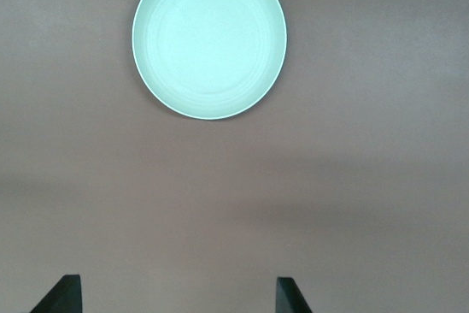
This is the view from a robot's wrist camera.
[INFO] the pale mint-green ringed plate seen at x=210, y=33 camera distance: 0.493 meters.
[INFO] wrist-cam gripper alignment to the pale mint-green ringed plate: Right: 0.024 meters, up: 0.214 meters.
